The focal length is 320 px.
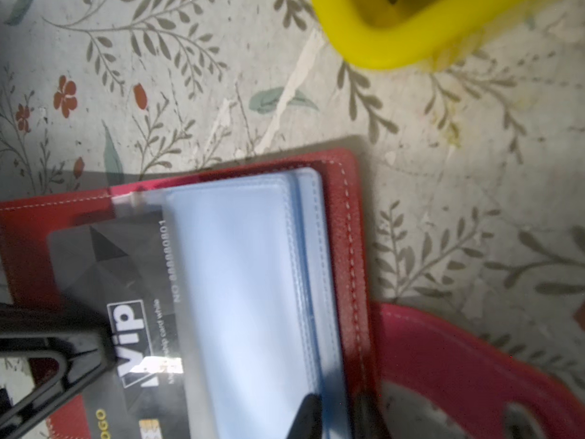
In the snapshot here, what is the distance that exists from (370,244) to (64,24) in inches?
6.16

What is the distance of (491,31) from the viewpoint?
0.07 metres

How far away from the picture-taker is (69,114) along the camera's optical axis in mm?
158

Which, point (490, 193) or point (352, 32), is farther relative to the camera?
point (490, 193)

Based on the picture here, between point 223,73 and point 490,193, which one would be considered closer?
point 490,193

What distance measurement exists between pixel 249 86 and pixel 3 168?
15.9 cm

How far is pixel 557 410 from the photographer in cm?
6.6

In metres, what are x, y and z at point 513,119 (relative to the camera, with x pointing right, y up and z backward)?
(0.052, 0.022, -0.068)

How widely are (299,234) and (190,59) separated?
0.236 ft

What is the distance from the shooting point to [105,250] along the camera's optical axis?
11.9cm

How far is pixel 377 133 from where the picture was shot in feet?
0.28

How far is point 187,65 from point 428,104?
84 millimetres

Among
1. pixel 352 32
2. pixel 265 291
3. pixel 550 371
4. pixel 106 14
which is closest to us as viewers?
pixel 352 32

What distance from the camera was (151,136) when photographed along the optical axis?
13.3 cm

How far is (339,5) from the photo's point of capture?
0.05 metres

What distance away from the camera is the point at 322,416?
0.277ft

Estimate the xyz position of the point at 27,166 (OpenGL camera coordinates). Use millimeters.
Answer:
(-127, 23, -180)

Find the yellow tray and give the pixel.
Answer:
(394,49)
